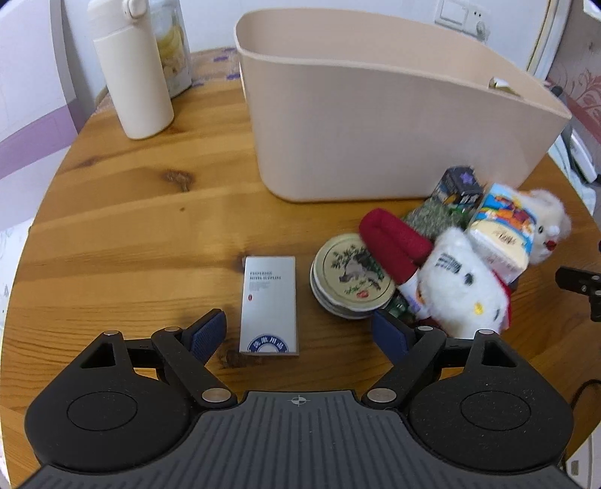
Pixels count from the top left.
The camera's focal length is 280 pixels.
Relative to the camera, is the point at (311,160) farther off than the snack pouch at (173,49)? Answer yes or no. No.
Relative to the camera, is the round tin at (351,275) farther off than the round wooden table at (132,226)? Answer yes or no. No.
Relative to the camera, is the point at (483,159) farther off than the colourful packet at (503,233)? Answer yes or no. Yes.
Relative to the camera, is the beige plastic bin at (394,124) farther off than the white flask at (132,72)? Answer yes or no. No.
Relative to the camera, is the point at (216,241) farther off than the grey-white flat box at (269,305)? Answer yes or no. Yes.
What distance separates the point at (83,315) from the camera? I'd estimate 6.3 inches.
